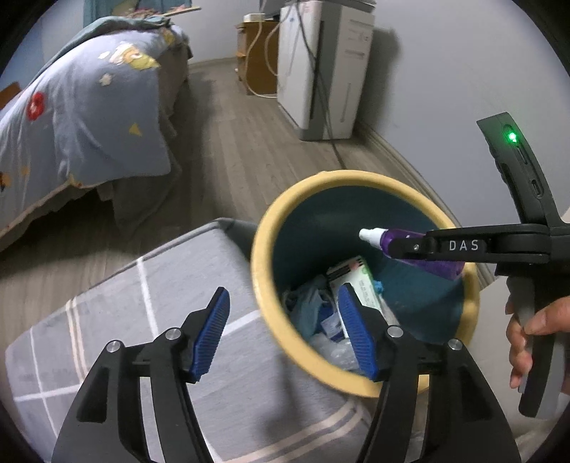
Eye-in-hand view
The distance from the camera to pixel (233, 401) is 14.3 cm.
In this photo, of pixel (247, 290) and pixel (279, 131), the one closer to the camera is pixel (247, 290).
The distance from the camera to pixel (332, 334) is 32.5 cm.
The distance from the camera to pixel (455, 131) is 42.1 cm.
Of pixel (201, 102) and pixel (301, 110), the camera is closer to pixel (301, 110).
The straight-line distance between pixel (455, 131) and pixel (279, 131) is 67.4 cm.
